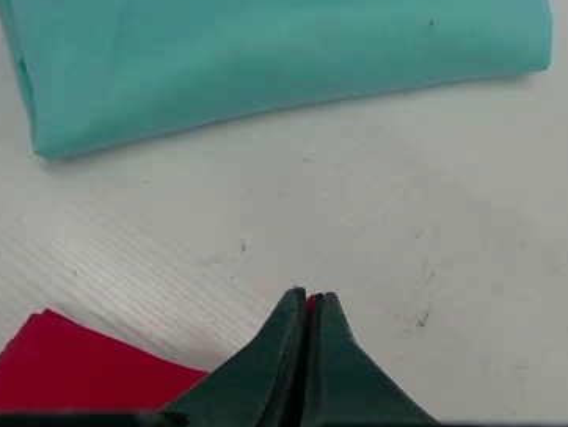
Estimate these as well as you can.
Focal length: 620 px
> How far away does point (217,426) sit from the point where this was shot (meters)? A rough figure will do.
0.07 m from the camera.
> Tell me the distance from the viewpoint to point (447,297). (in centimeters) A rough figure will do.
That's 31 cm.
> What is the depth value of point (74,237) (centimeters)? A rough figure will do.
Looks like 28 cm.
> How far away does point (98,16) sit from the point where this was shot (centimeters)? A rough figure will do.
27 cm, roughly.
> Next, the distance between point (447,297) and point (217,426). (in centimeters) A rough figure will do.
It comes to 25 cm.
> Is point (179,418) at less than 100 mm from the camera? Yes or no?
yes
